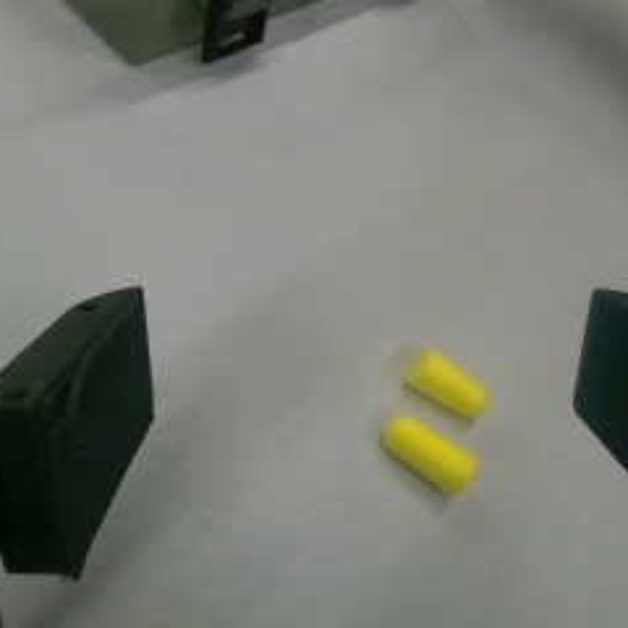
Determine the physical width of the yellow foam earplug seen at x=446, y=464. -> around 1.1 centimeters
